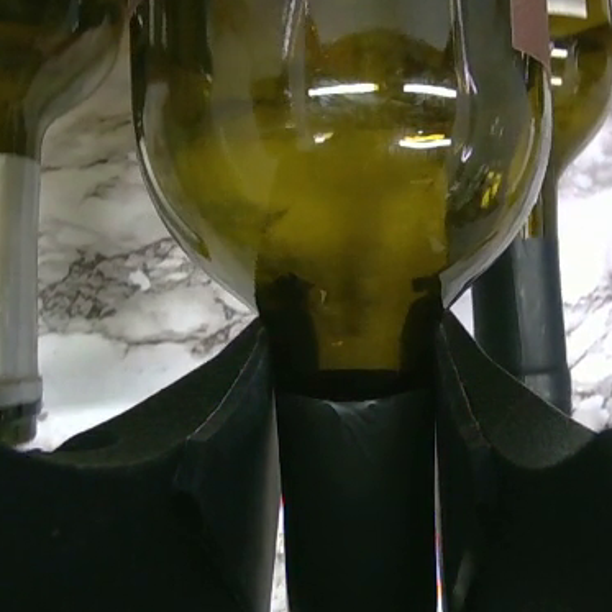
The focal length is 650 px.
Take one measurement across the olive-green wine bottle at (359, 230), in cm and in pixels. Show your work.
True size ≈ 6.2 cm
Endpoints: (173, 232), (517, 229)
Size in the image = sqrt((517 - 173)^2 + (232 - 229)^2) = 344 px
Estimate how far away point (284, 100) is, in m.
0.096
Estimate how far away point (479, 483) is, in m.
0.065
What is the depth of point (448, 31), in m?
0.100
